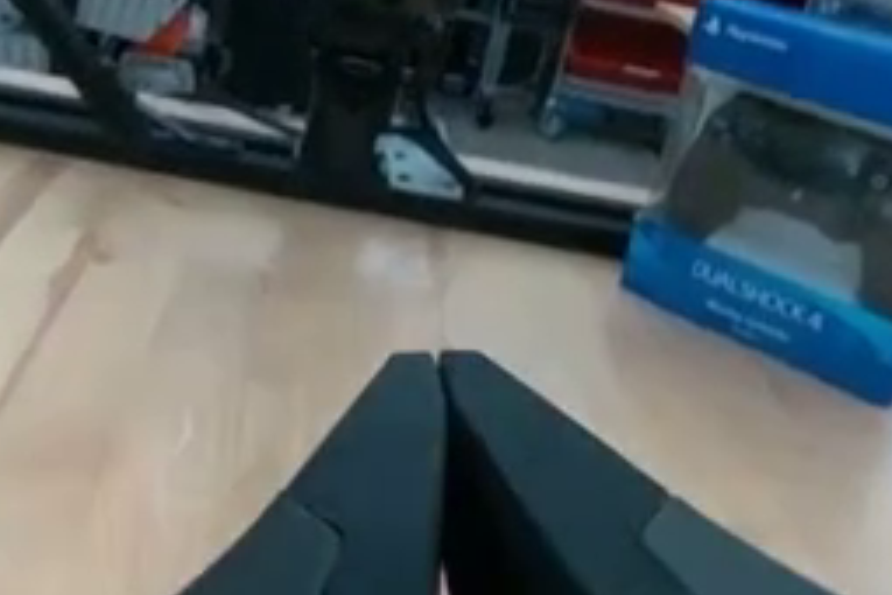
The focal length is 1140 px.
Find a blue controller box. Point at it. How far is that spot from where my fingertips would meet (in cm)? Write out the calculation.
Where the fingertips would meet: pixel (426, 396), depth ≈ 10.9 cm
Blue controller box: pixel (841, 239), depth ≈ 61.6 cm
Ahead = object depth - fingertip depth = 61.6 - 10.9 = 50.7 cm
Right of the fingertips ≈ 27.5 cm
Down from the fingertips ≈ 0.2 cm
Distance = √(ahead² + right² + down²) = √(50.7² + 27.5² + 0.2²) = 57.7 cm
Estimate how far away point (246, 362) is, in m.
0.515
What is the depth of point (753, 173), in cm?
64.3
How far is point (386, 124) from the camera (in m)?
0.731
